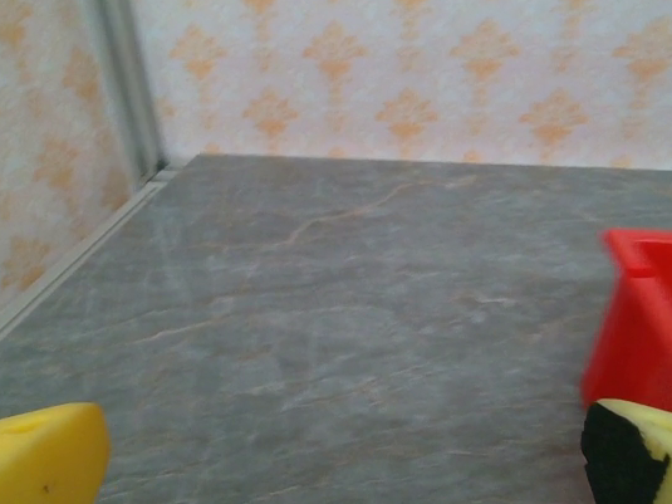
Prompt: What's nearer the camera in this picture, pixel [341, 181] or pixel [544, 456]?
Response: Pixel [544, 456] is closest.

Prompt: What's nearer the camera in this picture, pixel [108, 91] or pixel [651, 252]?
Response: Pixel [651, 252] is closest.

Prompt: What's nearer the camera in this picture, pixel [221, 230] or pixel [357, 151]?
Response: Pixel [221, 230] is closest.

Prompt: How much distance separates the camera from pixel [294, 284]? Roughly is fine.
Response: Roughly 0.33 m from the viewpoint.

Prompt: Please estimate how far pixel [651, 252] lies from pixel [221, 230]. Roughly is fine.
Response: roughly 0.29 m

Prompt: How far is pixel [357, 151] to pixel [294, 284]? Roughly is fine.
Response: roughly 0.24 m

Prompt: Quick check: how far is pixel [341, 181] from pixel [108, 91]? Roughly is fine.
Response: About 0.26 m apart.

